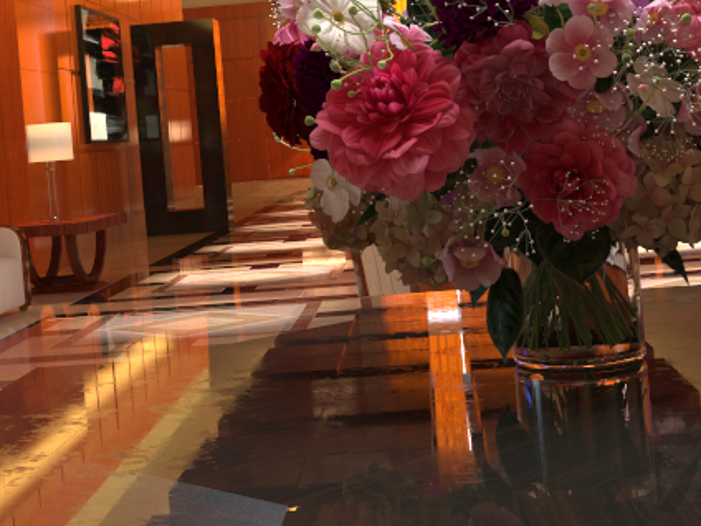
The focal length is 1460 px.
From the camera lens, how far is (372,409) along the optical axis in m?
1.43

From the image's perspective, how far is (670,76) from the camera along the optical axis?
140 cm

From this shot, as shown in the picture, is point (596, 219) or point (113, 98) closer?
point (596, 219)

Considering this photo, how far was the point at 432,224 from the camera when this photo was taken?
143cm

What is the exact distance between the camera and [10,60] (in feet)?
40.1

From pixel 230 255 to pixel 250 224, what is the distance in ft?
16.0

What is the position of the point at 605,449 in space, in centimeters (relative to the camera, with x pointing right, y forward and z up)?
(20, 119, -15)

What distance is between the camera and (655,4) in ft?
4.31

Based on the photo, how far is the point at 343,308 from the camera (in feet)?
7.42

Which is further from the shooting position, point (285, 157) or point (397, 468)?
point (285, 157)

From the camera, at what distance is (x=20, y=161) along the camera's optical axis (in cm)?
1228

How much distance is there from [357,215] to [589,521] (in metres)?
0.73

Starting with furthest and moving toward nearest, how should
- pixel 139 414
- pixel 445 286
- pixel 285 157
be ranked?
pixel 285 157 > pixel 445 286 > pixel 139 414

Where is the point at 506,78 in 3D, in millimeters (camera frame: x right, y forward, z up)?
(144, 1348, 170)

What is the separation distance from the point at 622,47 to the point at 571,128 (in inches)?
4.5

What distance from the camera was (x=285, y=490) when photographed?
1126 millimetres

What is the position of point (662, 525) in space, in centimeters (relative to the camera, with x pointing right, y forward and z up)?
(20, 96, -17)

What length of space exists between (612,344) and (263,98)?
45 centimetres

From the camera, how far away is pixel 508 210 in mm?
1343

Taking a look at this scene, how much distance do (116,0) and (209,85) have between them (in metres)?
1.53

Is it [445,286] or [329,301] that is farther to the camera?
[445,286]

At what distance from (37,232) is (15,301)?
117 cm

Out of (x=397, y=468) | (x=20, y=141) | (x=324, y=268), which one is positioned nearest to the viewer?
(x=397, y=468)
